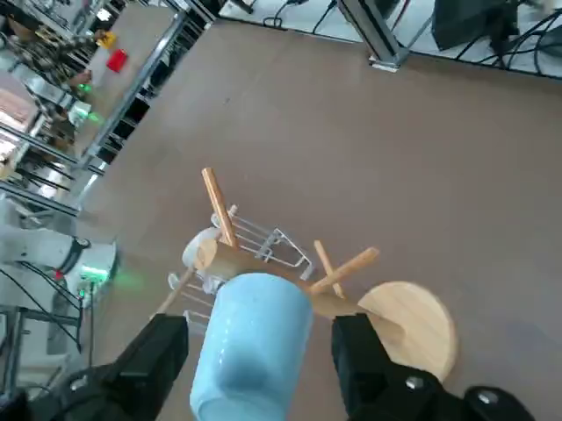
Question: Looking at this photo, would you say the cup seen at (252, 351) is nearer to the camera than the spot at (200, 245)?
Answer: Yes

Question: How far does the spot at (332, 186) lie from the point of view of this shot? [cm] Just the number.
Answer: 67.0

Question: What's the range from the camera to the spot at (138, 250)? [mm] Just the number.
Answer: 1117

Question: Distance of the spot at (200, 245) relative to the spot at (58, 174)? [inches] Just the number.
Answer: 251.8

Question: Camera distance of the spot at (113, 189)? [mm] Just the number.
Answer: 1543

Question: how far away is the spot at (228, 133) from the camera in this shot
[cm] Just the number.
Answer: 103.5

